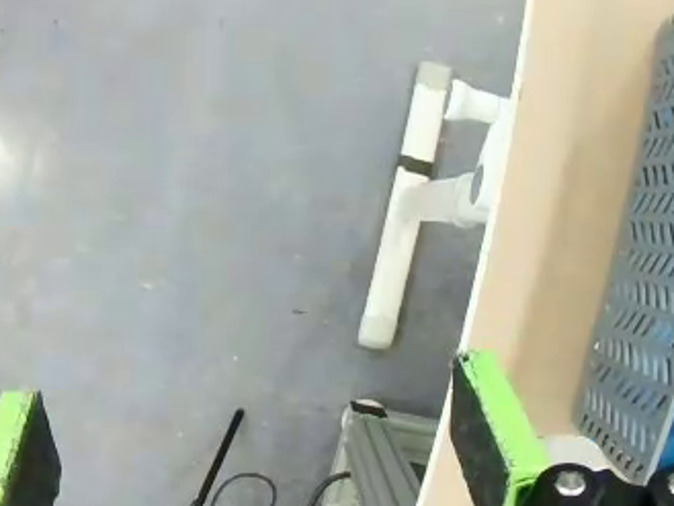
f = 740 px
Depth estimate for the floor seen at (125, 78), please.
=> 1.27 m
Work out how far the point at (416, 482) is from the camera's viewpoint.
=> 0.97 m
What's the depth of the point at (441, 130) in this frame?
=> 1.31 m
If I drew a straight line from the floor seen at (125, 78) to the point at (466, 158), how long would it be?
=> 0.63 m
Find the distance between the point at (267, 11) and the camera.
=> 1.28 m
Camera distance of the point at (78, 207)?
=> 1.28 m
